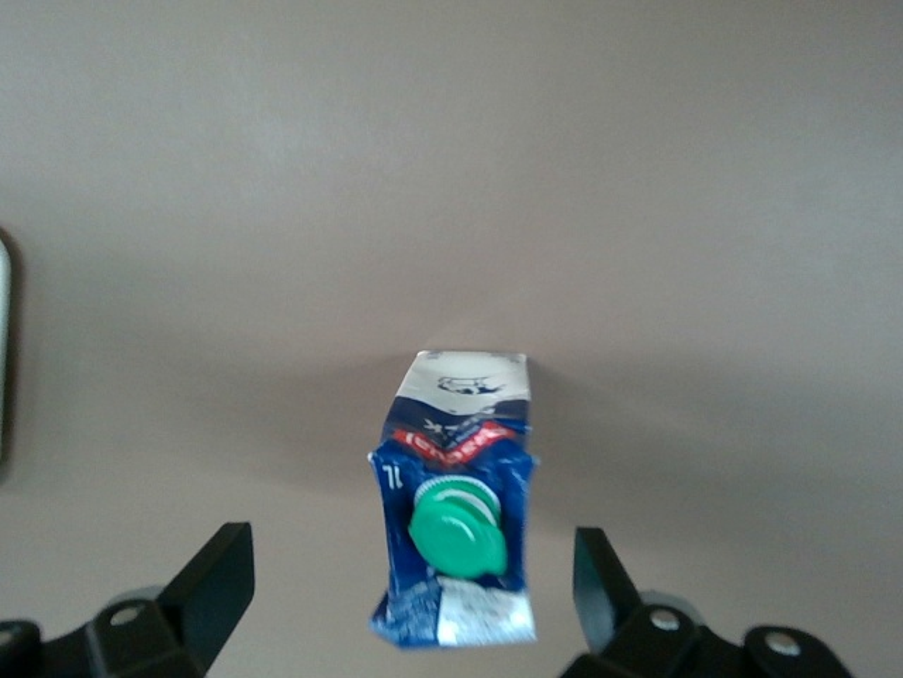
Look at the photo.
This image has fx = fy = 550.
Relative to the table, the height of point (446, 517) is 20.0 centimeters.
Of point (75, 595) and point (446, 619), point (75, 595) is lower.
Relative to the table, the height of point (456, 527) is 20.1 centimeters.
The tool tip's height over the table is 22.1 centimeters.
